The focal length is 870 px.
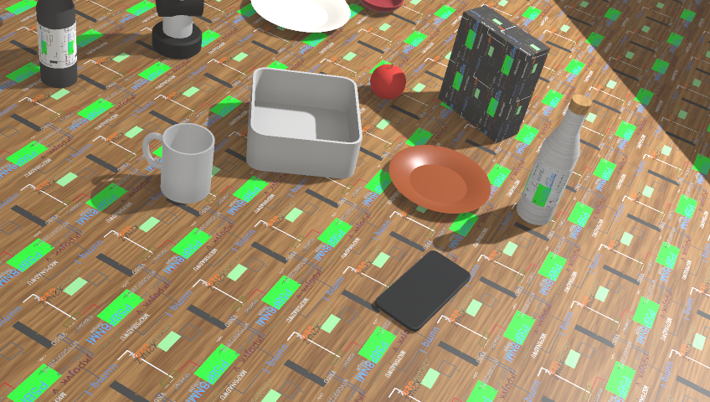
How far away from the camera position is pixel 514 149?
5.188 ft

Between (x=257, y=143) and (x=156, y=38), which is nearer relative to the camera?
(x=257, y=143)

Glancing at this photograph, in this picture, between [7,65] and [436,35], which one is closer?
[7,65]

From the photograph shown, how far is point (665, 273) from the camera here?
4.593 feet

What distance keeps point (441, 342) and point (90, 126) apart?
0.669 m

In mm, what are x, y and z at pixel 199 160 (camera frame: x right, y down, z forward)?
(-227, -59, 1273)

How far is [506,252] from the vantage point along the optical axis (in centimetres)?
136.9

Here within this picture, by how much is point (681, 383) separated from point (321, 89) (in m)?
0.755

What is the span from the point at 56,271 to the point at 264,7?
80.8 centimetres

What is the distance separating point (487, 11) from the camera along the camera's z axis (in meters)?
1.555

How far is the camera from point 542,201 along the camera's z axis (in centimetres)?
139.9

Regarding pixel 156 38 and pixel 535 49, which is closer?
pixel 535 49

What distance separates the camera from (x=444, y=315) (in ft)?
4.083

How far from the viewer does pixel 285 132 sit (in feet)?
4.892

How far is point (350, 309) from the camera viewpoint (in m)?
1.221

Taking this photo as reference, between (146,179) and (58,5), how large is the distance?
0.316 meters

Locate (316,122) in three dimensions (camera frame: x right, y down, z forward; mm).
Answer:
(-68, -137, 1528)
